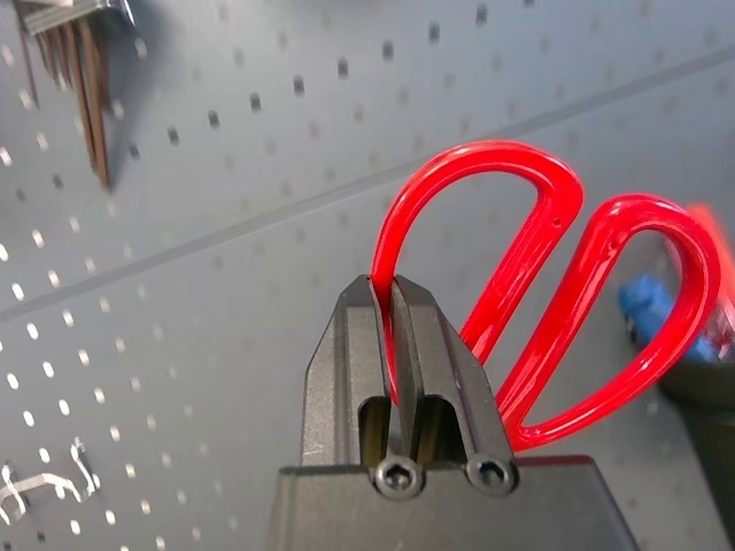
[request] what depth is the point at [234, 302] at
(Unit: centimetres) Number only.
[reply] 29.1
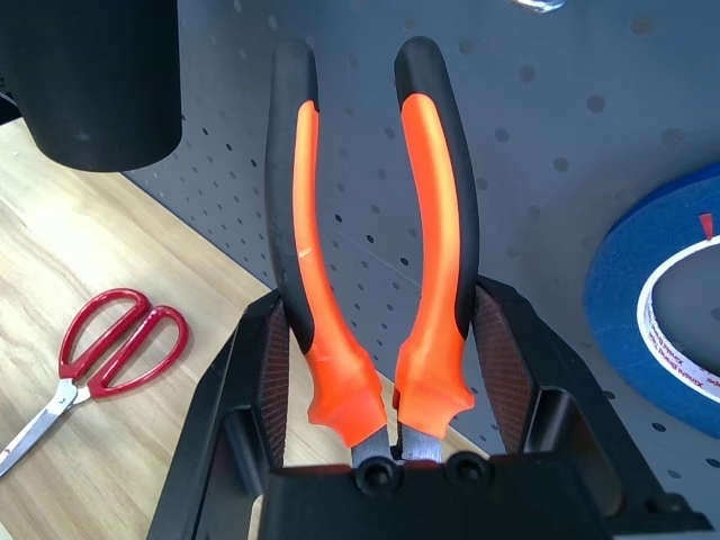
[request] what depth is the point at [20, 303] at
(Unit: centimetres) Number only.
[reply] 34.7
